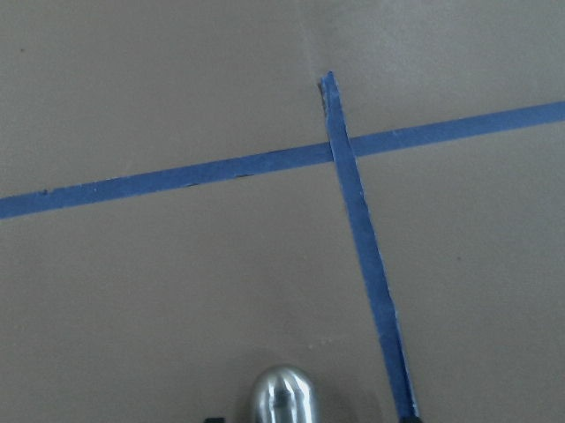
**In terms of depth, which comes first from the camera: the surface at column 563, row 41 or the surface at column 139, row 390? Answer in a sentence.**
In this photo, of the surface at column 563, row 41 and the surface at column 139, row 390, the one closer to the camera is the surface at column 139, row 390.

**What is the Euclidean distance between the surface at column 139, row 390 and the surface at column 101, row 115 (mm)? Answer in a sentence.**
Measured point to point, the surface at column 139, row 390 and the surface at column 101, row 115 are 125 mm apart.

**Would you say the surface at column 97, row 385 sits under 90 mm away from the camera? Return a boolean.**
False

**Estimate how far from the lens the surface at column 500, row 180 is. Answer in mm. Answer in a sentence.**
The camera depth at the surface at column 500, row 180 is 189 mm.

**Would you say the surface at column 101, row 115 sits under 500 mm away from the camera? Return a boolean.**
True

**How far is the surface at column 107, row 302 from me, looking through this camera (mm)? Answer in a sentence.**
The depth of the surface at column 107, row 302 is 173 mm.

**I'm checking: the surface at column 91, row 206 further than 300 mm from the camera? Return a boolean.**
False

